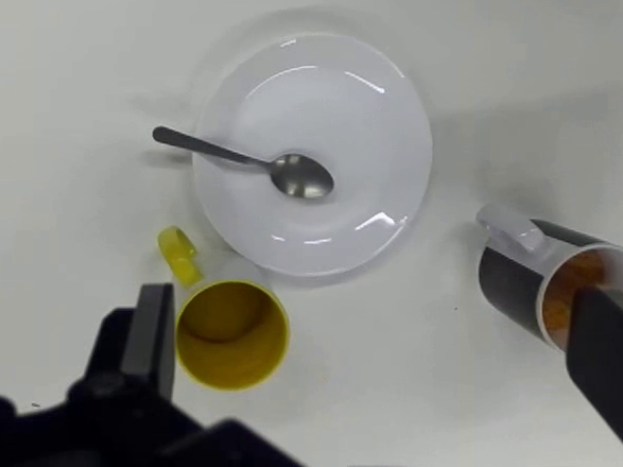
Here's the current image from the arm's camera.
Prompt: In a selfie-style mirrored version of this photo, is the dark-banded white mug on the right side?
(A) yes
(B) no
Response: B

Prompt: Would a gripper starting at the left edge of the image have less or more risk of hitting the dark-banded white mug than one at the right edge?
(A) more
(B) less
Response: B

